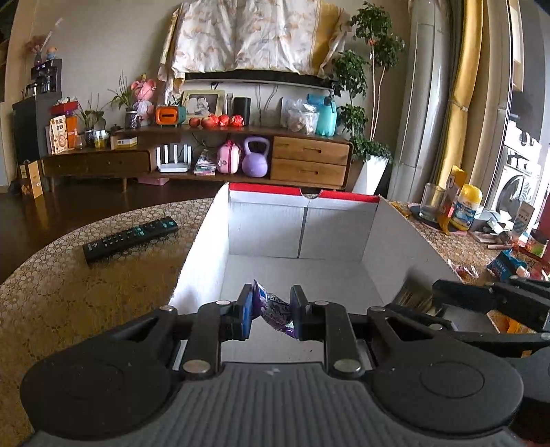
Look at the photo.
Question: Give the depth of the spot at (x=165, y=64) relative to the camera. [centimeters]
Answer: That's 139.8 centimeters.

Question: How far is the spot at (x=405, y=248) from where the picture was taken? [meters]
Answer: Somewhere near 0.256 meters.

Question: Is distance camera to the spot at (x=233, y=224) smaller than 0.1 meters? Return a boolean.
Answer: false

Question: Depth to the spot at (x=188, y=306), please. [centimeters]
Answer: Approximately 15.7 centimeters.

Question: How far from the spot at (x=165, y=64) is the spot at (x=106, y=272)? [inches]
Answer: 67.4 inches or so.

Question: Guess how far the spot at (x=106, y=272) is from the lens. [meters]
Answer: Close to 0.288 meters.

